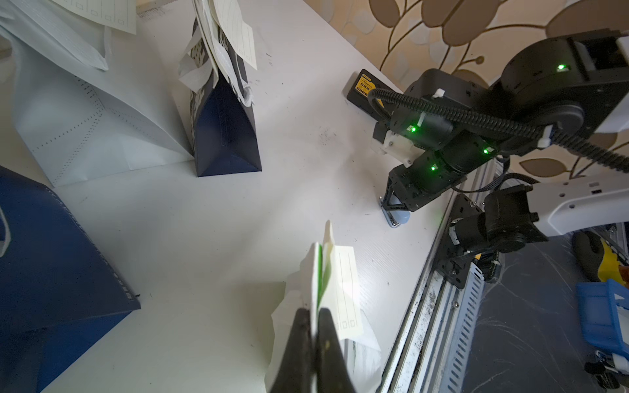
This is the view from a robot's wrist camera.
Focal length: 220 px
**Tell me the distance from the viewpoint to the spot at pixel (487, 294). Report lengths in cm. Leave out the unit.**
43.4

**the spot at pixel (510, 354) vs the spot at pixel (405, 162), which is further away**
spot at pixel (510, 354)

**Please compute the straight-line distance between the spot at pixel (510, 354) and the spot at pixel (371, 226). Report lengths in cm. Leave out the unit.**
33.5

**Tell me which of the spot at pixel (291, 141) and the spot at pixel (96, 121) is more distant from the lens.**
spot at pixel (291, 141)

